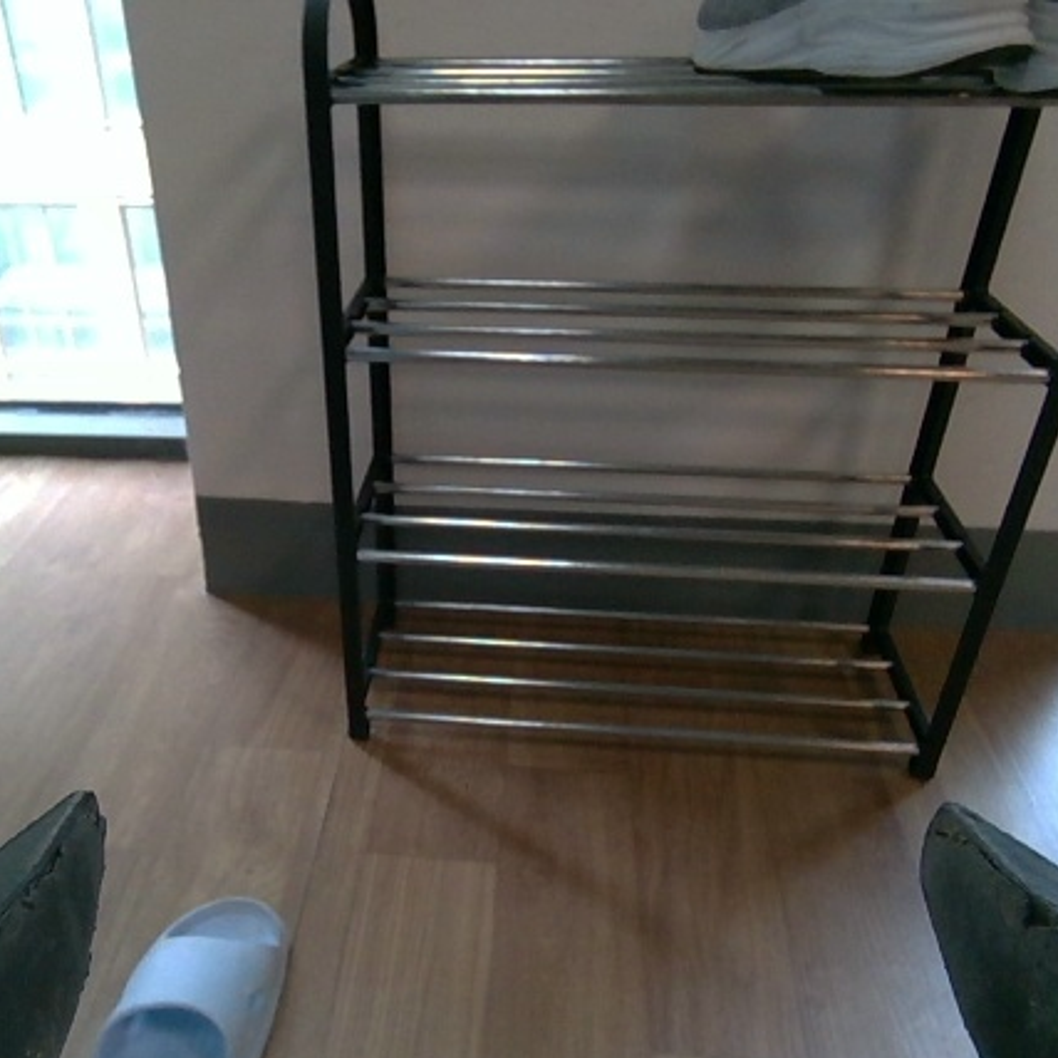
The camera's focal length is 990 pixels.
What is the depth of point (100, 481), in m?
1.355
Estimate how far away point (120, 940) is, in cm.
69.7
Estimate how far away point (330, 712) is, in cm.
91.2
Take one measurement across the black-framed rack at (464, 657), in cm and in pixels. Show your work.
Physical size ≈ 47.8 cm
Edges: (323, 364), (1053, 443)
Size in pixels = √((1053 - 323)² + (443 - 364)²) = 734 px
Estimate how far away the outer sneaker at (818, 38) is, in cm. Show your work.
Physical size ≈ 16.9 cm
Edges: (697, 38), (1031, 38)
Size in pixels = 1031 - 697 = 334 px
Distance = focal length · physical size / size in pixels = 990 · 16.9 / 334 = 50.1 cm
